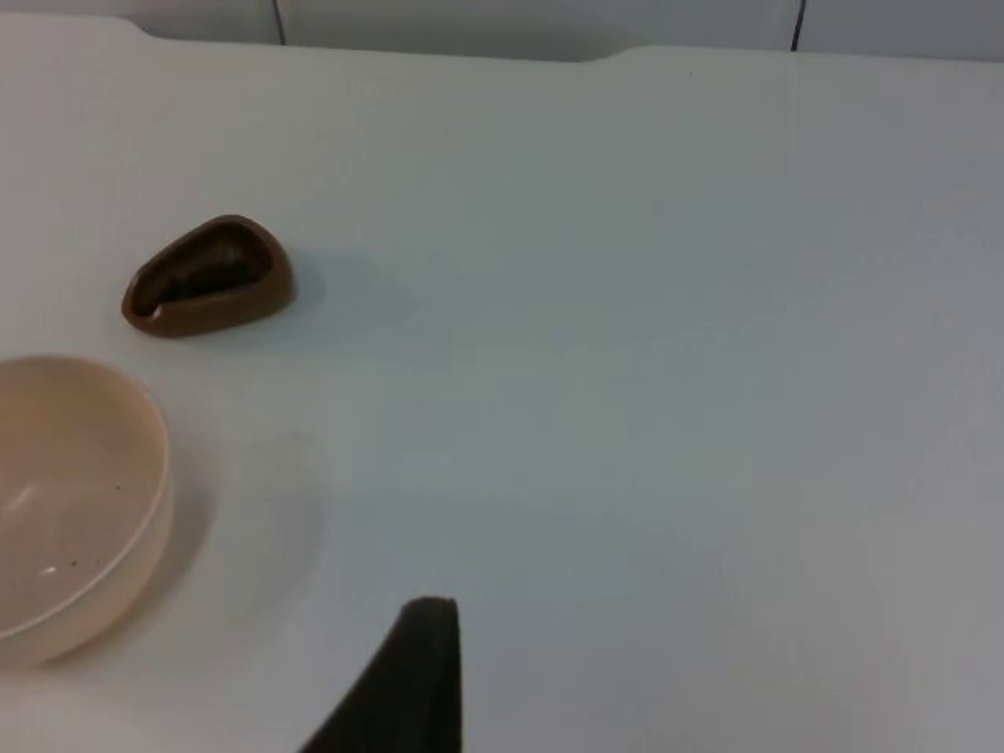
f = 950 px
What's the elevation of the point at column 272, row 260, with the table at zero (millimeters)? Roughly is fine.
30 mm
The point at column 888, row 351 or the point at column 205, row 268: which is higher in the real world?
the point at column 205, row 268
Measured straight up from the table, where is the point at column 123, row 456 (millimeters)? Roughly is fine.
17 mm
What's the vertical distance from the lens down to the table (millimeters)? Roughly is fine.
382 mm
